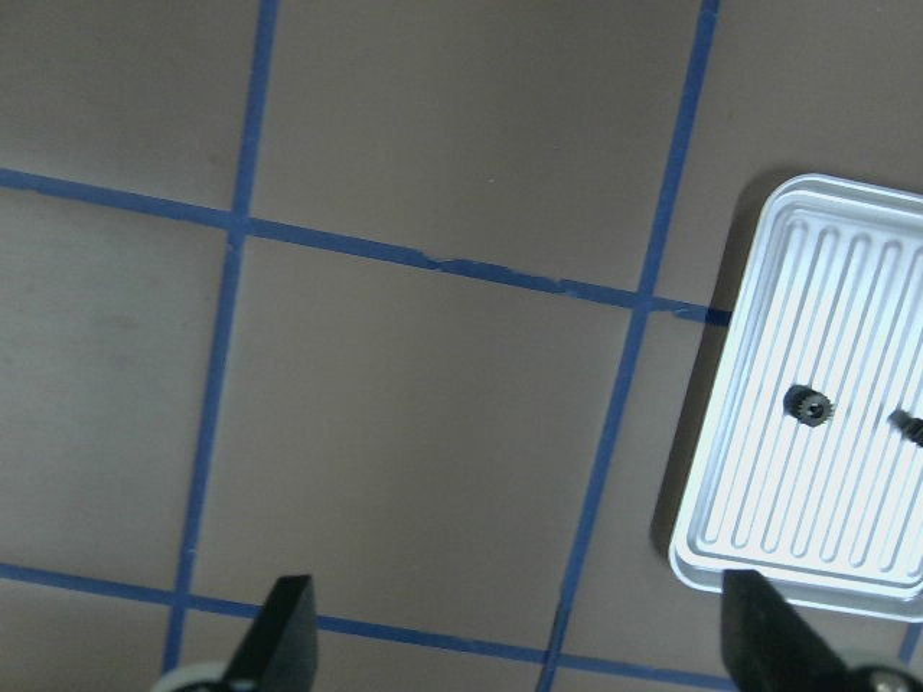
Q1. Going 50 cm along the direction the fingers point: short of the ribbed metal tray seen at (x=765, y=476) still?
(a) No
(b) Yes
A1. (a) No

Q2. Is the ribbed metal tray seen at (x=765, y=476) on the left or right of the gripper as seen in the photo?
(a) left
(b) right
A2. (b) right

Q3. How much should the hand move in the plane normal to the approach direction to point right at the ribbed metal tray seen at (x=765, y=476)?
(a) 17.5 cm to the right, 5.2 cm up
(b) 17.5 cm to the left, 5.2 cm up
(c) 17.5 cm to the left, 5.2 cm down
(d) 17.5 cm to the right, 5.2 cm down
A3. (d) 17.5 cm to the right, 5.2 cm down

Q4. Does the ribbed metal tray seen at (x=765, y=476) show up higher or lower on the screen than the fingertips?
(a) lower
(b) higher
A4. (b) higher

